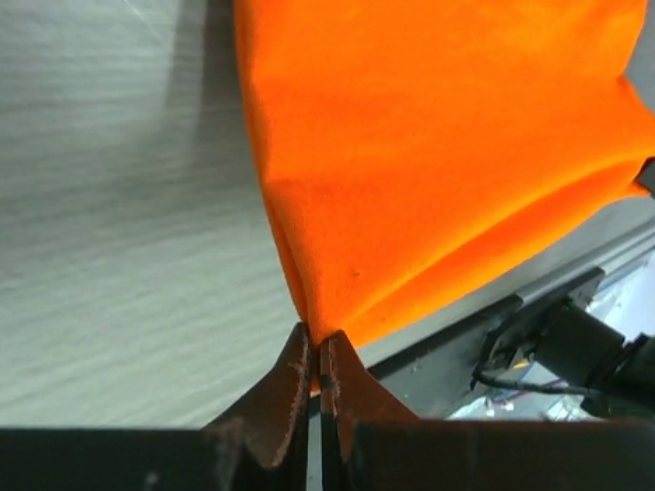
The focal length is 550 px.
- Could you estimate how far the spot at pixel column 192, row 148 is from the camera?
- approx. 160 millimetres
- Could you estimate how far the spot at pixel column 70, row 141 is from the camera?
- approx. 135 millimetres
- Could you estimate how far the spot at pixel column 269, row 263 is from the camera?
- approx. 209 millimetres
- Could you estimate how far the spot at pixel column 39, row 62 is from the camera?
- approx. 122 millimetres
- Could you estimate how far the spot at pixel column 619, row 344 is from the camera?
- approx. 445 millimetres
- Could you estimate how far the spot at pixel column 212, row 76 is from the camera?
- approx. 152 millimetres
